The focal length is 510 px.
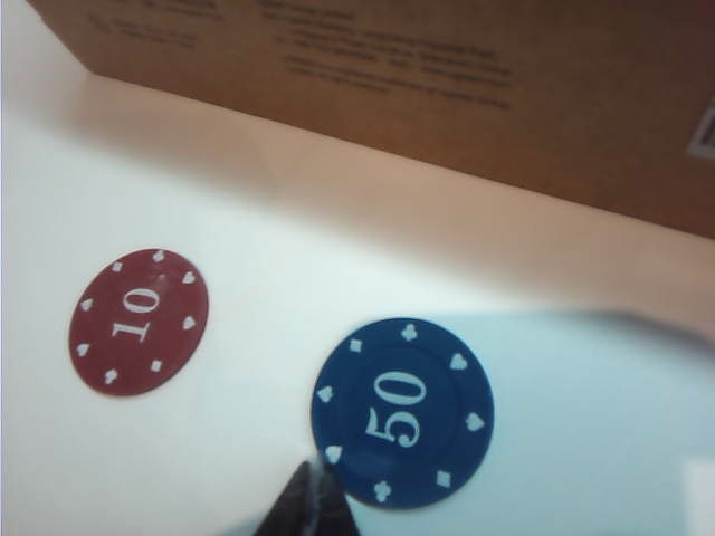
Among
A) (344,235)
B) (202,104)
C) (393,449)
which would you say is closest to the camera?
(393,449)

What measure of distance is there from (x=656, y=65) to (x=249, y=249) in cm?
9.6

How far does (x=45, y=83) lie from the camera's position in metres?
0.179

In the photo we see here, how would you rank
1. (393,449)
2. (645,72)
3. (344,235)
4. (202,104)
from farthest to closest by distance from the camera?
1. (202,104)
2. (344,235)
3. (393,449)
4. (645,72)

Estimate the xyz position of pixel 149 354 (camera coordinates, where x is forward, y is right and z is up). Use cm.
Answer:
(12.7, -5.3, -2.2)

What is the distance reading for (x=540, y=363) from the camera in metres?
0.106

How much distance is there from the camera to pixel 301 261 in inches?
5.03

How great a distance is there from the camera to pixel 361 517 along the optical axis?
0.338 ft

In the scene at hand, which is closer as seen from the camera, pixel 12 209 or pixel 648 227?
pixel 648 227

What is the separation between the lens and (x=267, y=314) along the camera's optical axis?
12.5cm

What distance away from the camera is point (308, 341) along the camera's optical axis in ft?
0.392

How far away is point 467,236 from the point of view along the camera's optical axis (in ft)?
0.391

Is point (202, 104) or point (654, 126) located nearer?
point (654, 126)

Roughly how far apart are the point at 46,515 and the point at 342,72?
12.4 centimetres

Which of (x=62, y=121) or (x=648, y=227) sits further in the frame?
(x=62, y=121)

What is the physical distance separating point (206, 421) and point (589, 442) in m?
0.083

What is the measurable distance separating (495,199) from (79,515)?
0.400 feet

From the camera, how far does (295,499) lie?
90mm

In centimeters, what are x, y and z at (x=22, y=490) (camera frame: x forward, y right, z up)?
(12.4, -8.3, -5.5)

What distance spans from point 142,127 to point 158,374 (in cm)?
8.0

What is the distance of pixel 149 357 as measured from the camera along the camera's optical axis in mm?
127

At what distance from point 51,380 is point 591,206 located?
0.461 ft

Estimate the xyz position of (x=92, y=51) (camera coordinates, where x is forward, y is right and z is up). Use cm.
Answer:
(16.0, -8.5, 6.7)
